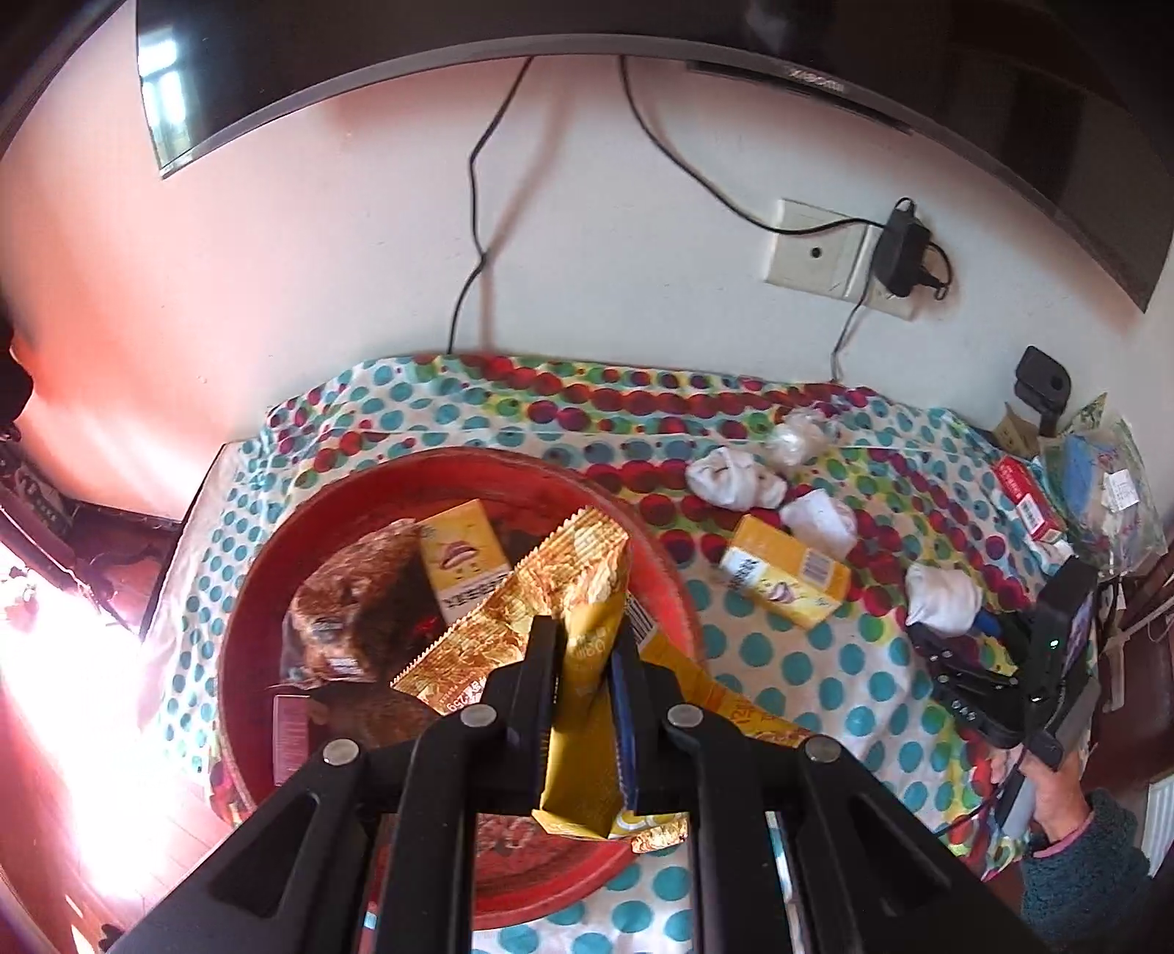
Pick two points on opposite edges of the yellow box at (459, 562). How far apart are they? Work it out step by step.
Real size ≈ 5.4 cm
Edge pixels: (427, 577), (501, 544)
Size in pixels = sqrt((501 - 427)^2 + (577 - 544)^2) = 81 px
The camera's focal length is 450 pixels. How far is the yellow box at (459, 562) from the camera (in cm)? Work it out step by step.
Distance from the camera = focal length * real size / size in pixels = 450 * 5.4 / 81 = 30.0 cm
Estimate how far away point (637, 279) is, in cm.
37.1
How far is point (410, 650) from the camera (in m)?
0.274
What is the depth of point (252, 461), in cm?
56.1
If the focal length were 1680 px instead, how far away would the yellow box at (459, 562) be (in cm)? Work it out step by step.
Distance from the camera = focal length * real size / size in pixels = 1680 * 5.4 / 81 = 112.0 cm
